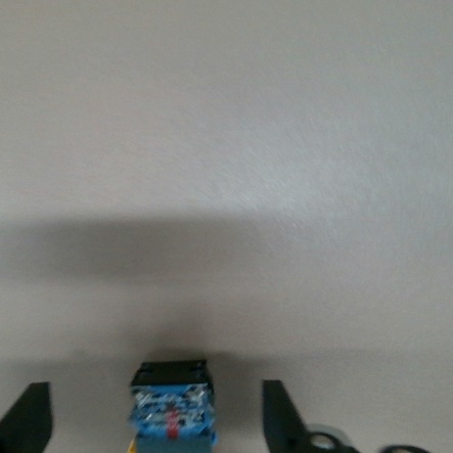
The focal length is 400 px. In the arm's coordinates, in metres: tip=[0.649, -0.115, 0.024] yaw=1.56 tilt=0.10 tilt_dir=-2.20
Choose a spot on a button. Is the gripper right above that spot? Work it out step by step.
Button: at (171, 419)
Where the gripper would land: (156, 391)
Offset right in the picture ≈ 0.006 m
Offset up in the picture ≈ -0.011 m
Picture right, in the arm's axes = (cos(yaw), sin(yaw)) = (cos(1.56), sin(1.56)) = (0.011, 1.000)
Picture up, in the arm's axes = (-sin(yaw), cos(yaw)) = (-1.000, 0.011)
Move = offset right × picture right + offset up × picture up = 0.006 × (0.011, 1.000) + (-0.011) × (-1.000, 0.011) = (0.011, 0.006) m
Target = tip + move = (0.649, -0.115) + (0.011, 0.006) = (0.660, -0.109) m
Distance to move = √(0.011² + 0.006²) = 0.013 m
Lined up (within 0.02 m)? 0.013 < 0.02, so yes
